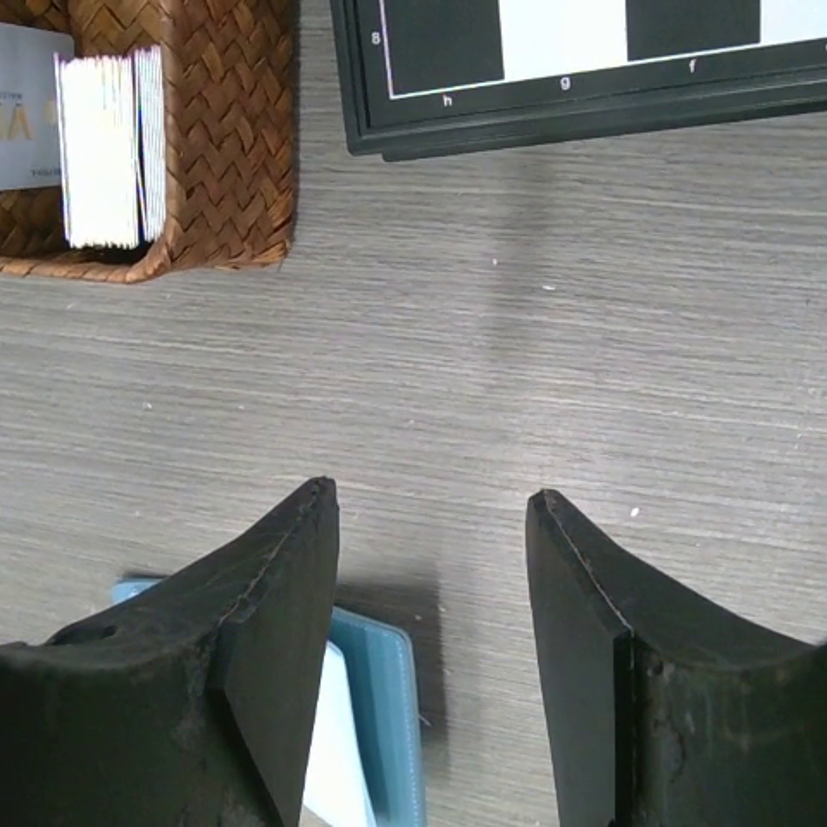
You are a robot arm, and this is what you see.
the holder @ (386, 690) distance along gripper axis	2.0 cm
the holder @ (386, 690) side relative to gripper (left/right)	left
